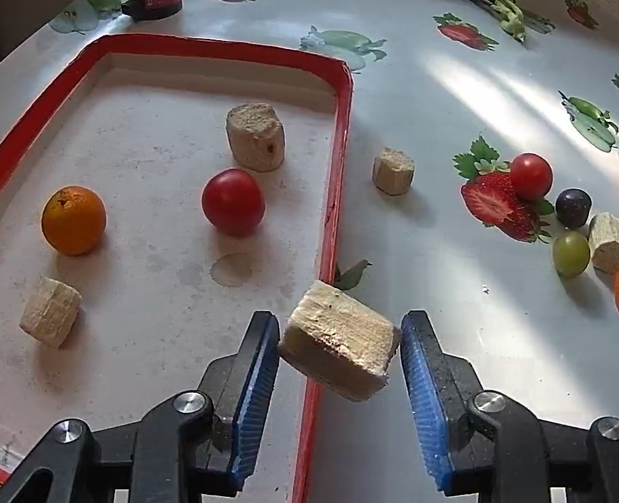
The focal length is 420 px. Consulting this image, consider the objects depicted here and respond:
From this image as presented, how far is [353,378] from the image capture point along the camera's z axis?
10.9 centimetres

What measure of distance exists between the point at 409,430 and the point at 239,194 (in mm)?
137

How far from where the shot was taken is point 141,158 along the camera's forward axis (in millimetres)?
242

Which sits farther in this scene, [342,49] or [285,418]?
[342,49]

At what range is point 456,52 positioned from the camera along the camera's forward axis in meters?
0.37

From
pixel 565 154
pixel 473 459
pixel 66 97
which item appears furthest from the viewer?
pixel 565 154

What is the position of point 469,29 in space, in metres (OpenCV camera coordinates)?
(0.187, -0.259, 0.416)

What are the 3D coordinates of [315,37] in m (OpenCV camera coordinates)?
(0.004, -0.199, 0.355)

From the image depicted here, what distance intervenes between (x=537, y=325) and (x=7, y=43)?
2.30 meters

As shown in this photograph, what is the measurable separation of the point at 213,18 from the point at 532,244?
35.2cm

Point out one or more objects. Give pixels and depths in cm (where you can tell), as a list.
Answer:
- red tomato [232,201]: 20.1 cm
- red-edged white tray [335,148]

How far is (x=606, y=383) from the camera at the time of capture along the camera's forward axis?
7.44 inches

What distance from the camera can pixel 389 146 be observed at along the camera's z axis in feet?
0.91

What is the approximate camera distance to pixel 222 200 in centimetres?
20.0

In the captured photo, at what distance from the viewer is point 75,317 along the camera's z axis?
0.566 ft

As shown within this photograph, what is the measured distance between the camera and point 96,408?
0.16 m

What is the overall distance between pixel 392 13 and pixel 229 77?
0.23 metres

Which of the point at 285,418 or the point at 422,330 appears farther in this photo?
the point at 285,418
